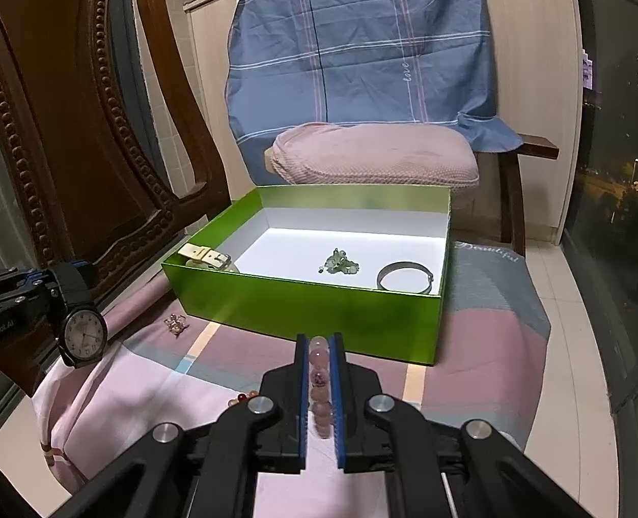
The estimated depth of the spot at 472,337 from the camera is 10 in.
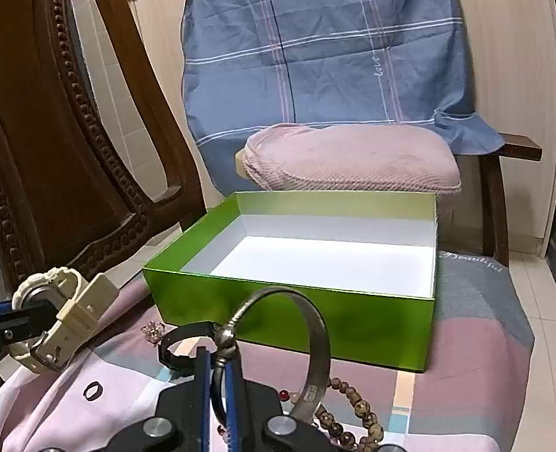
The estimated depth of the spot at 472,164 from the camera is 41 in.
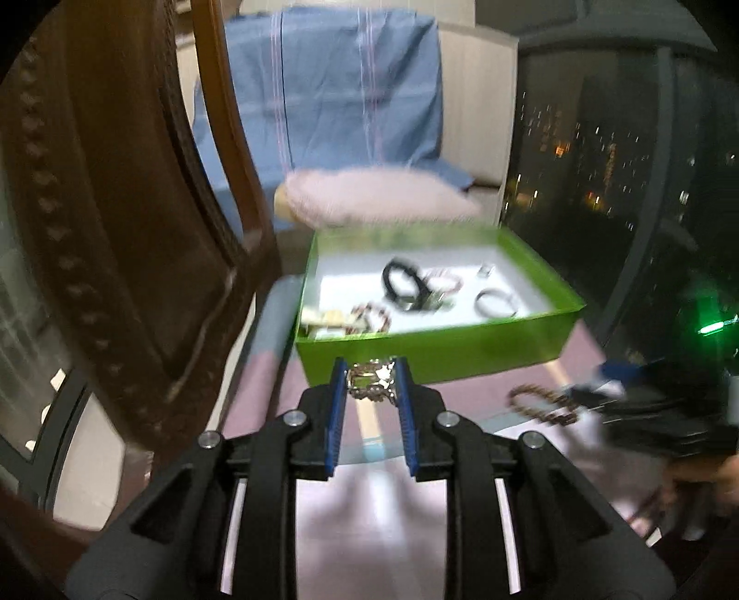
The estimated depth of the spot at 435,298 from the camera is 14 in.
